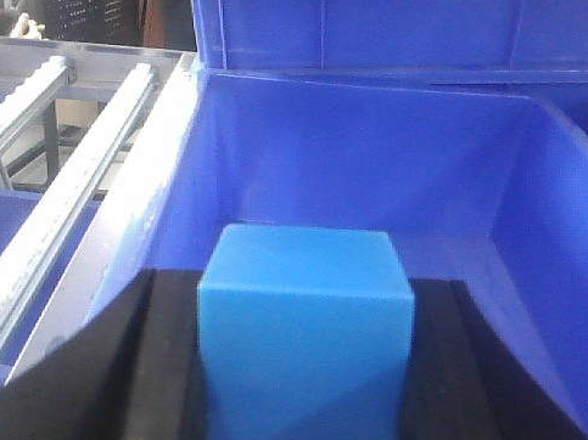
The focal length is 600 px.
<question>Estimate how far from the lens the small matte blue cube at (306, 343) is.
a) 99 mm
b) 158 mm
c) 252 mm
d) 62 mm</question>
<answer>a) 99 mm</answer>
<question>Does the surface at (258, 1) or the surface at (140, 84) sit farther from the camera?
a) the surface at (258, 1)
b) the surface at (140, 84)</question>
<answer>b) the surface at (140, 84)</answer>
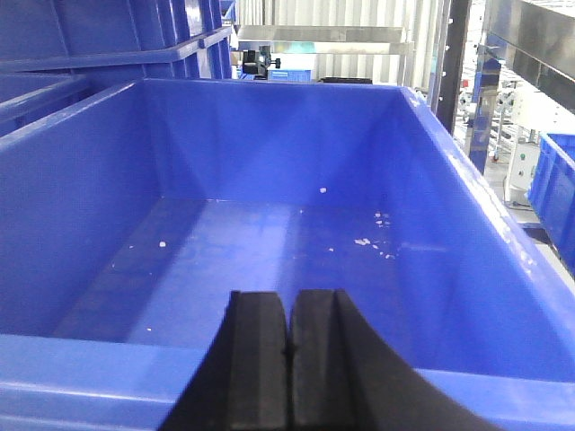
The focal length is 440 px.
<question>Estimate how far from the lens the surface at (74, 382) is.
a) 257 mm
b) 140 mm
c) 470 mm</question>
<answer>b) 140 mm</answer>
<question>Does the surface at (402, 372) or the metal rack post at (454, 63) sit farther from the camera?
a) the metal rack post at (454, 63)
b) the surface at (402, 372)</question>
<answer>a) the metal rack post at (454, 63)</answer>
